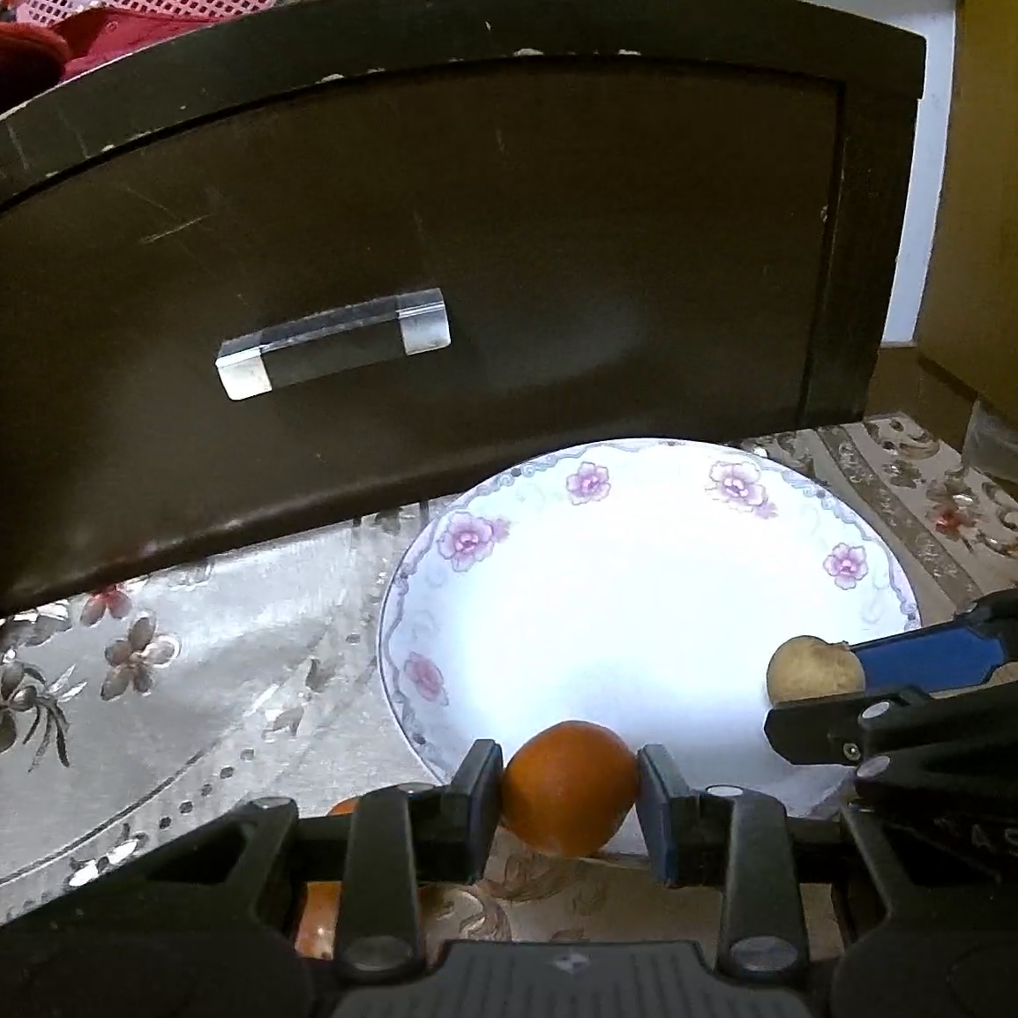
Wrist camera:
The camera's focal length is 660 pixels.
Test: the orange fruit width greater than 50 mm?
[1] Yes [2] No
[2]
